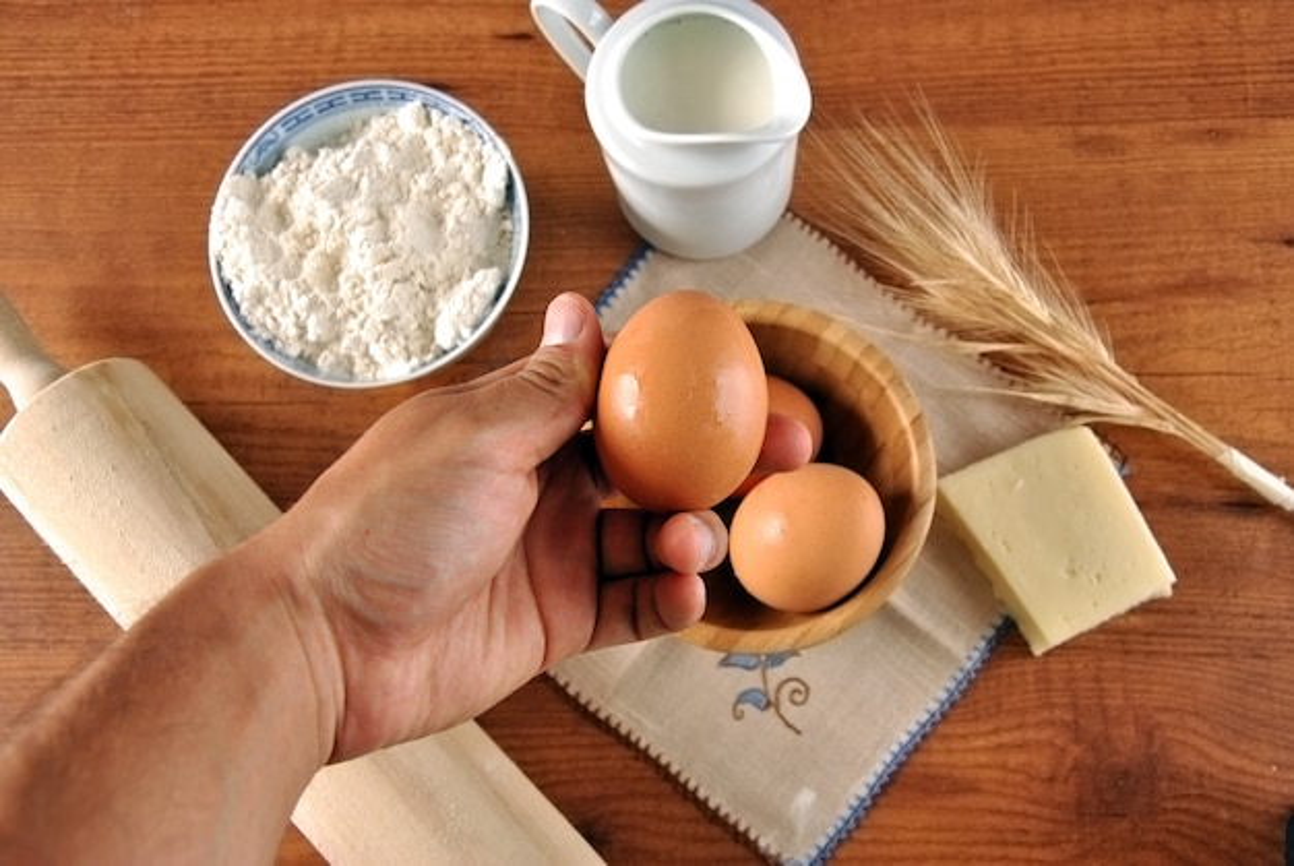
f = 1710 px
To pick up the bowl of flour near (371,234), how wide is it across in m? 0.122 m.
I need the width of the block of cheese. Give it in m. 0.075 m.
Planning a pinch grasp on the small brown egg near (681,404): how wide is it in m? 0.051 m.
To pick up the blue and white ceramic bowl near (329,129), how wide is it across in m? 0.120 m.
